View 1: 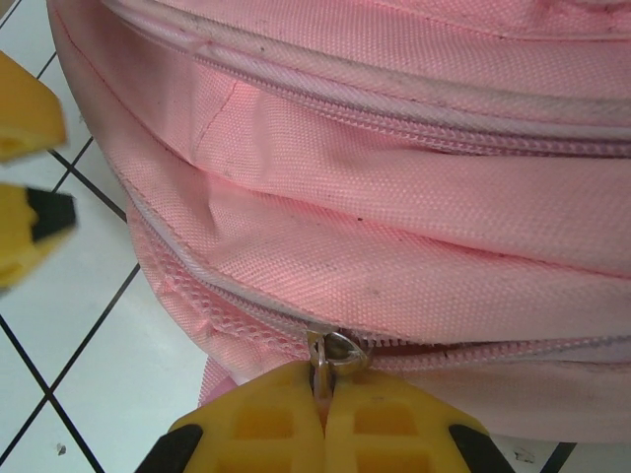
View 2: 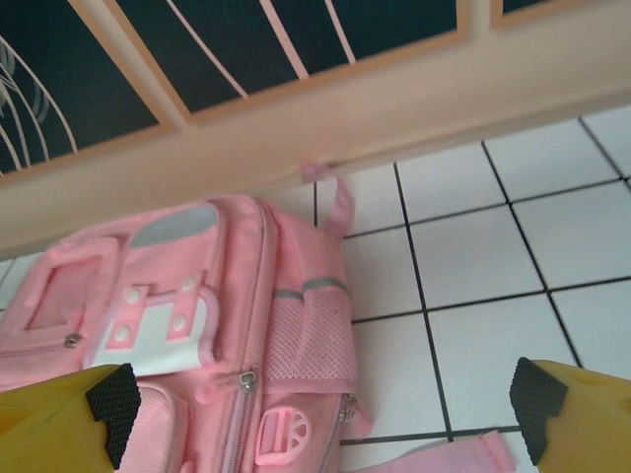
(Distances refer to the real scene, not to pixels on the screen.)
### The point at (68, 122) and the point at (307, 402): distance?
17.3 inches

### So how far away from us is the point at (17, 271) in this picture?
23.0 inches

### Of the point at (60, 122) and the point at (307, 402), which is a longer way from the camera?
The point at (60, 122)

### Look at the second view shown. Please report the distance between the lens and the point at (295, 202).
18.9 inches

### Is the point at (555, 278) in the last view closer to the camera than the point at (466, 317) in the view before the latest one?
No

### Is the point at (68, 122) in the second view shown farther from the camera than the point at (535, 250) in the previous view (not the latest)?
Yes

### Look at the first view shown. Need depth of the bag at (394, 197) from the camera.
3.7 inches

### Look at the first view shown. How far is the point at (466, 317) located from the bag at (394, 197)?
1.3 inches

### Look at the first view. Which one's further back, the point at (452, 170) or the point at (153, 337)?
The point at (153, 337)

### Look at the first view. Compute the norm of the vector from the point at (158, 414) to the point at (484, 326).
6.4 inches

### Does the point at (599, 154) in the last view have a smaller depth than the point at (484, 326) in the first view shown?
No

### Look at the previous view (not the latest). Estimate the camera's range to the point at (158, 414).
7.2 inches

